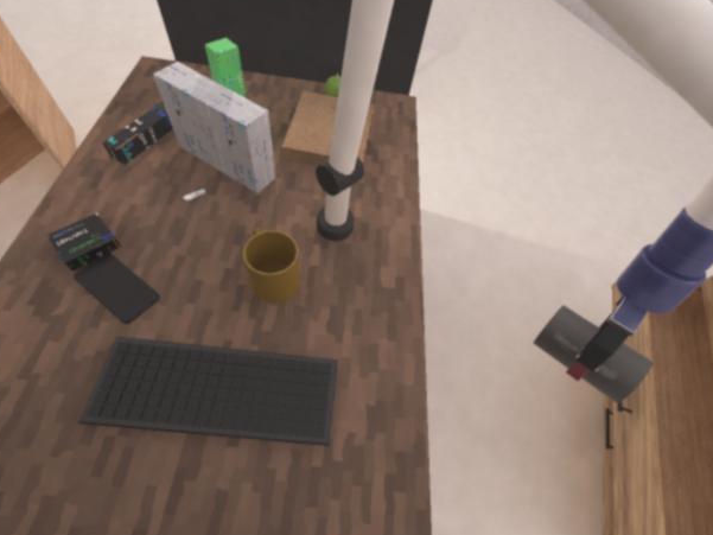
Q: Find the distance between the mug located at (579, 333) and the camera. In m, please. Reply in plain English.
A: That's 0.458 metres.
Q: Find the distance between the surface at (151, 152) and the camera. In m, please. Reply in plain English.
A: That's 0.825 metres.
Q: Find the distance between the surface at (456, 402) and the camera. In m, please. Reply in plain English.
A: That's 1.264 metres.
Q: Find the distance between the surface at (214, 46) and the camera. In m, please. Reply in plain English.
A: That's 0.712 metres.
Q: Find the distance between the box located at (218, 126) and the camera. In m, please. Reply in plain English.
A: That's 0.697 metres.
